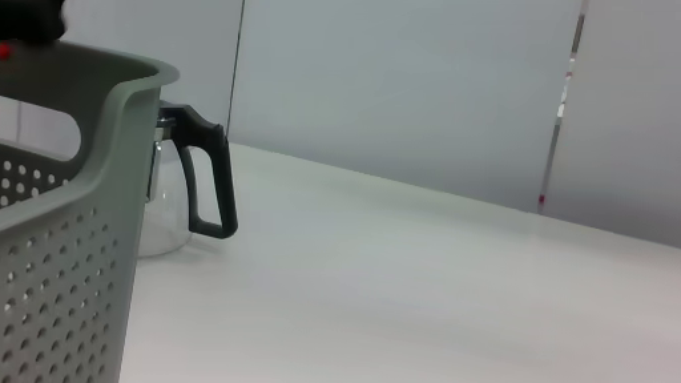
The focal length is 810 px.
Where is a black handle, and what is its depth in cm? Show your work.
Location: (190, 130)
Opposite edges: (189, 106), (222, 238)
Apparent size = √((222 - 189)² + (238 - 106)²) = 136 px
Physical size ≈ 11.1 cm
Depth = focal length · physical size / apparent size = 810 · 11.1 / 136 = 66.1 cm
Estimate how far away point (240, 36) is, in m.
1.03
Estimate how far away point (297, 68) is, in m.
1.01
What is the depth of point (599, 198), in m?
0.93
